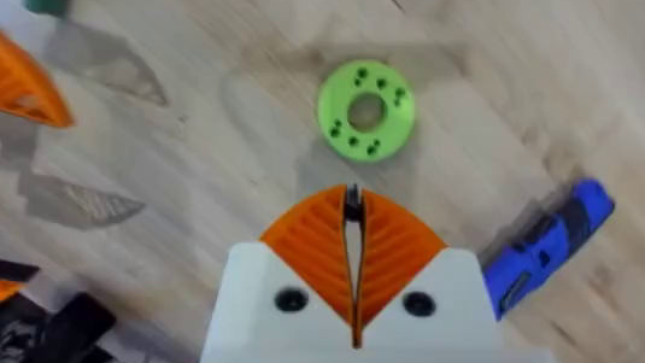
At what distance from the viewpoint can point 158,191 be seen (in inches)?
16.86

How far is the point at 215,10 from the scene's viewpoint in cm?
38.5

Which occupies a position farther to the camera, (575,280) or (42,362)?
(575,280)

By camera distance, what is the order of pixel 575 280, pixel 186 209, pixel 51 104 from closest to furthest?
pixel 51 104 < pixel 186 209 < pixel 575 280

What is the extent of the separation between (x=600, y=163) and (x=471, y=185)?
0.458ft

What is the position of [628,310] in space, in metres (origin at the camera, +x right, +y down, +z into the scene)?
(0.362, 0.153, 0.504)

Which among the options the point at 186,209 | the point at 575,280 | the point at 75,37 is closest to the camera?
the point at 75,37

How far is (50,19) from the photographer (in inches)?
14.91

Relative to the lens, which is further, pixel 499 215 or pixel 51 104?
pixel 499 215

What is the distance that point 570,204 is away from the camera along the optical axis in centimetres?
43.5

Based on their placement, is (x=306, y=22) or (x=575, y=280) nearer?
(x=306, y=22)

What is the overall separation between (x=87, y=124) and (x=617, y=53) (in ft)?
1.655

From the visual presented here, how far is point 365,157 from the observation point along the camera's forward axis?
41.0cm

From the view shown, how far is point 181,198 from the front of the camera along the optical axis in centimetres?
43.2

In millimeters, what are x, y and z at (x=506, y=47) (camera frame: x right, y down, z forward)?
(174, -127, 409)

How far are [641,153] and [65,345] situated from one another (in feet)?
1.969

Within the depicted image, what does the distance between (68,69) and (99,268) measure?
191 mm

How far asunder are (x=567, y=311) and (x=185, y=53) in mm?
494

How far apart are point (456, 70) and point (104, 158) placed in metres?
0.338

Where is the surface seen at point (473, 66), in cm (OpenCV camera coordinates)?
(14.3, -10.9, 41.3)

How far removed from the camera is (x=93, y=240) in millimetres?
438

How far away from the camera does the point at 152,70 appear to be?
396 millimetres

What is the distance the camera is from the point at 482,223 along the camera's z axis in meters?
0.460
